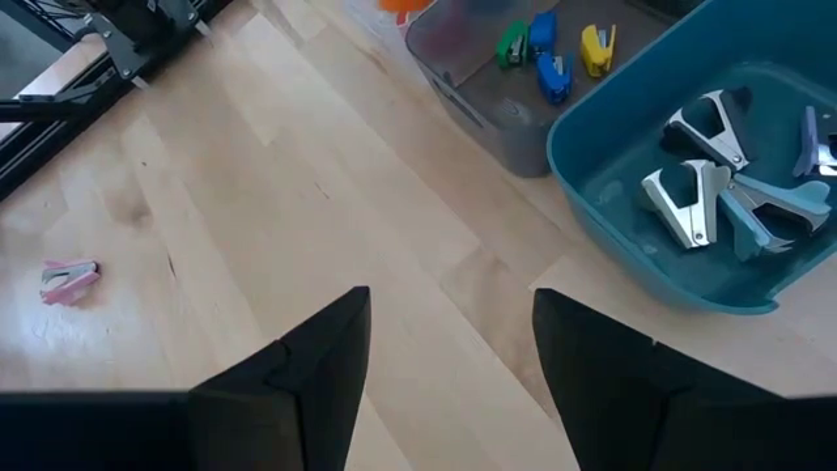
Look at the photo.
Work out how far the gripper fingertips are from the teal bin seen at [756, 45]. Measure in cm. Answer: 32.1 centimetres, roughly.
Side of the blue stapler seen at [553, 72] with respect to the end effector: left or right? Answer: right
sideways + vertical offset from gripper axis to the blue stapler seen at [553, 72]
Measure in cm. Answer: Move 9.8 centimetres right and 5.7 centimetres up.
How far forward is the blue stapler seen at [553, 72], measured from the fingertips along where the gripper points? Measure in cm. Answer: Roughly 26.4 centimetres.
